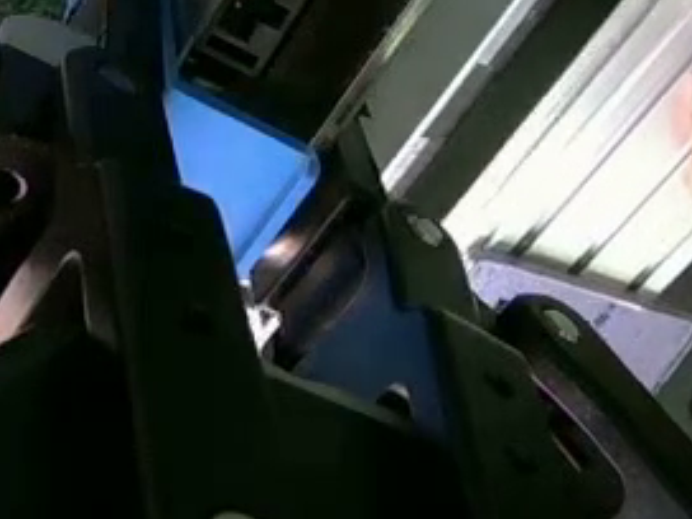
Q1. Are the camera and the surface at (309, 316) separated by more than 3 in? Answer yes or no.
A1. yes

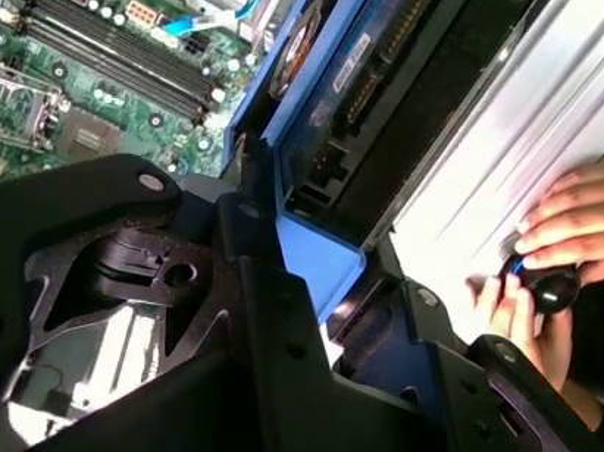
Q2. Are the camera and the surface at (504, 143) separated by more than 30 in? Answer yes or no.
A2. no

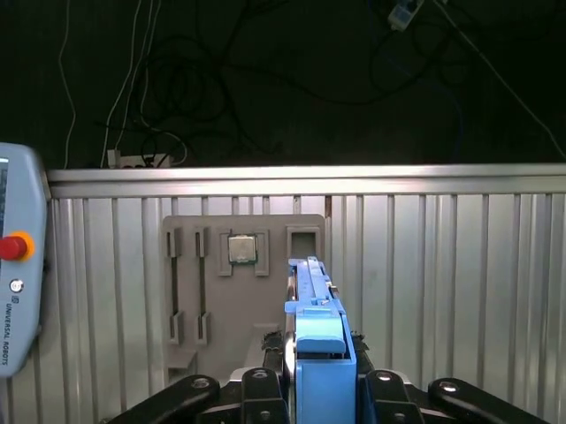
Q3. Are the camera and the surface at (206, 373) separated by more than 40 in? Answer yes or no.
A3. no

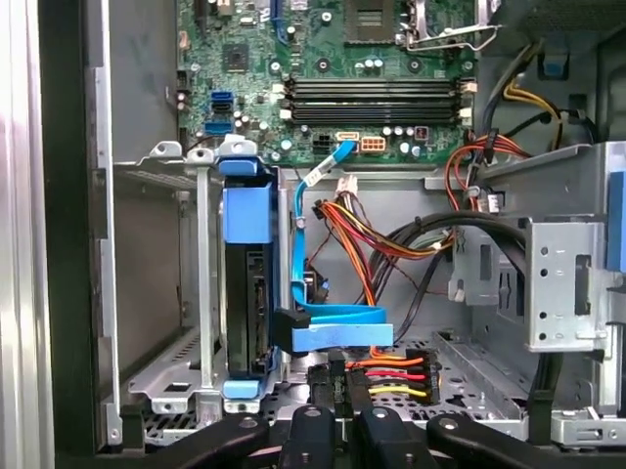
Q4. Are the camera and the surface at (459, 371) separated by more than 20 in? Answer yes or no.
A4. no

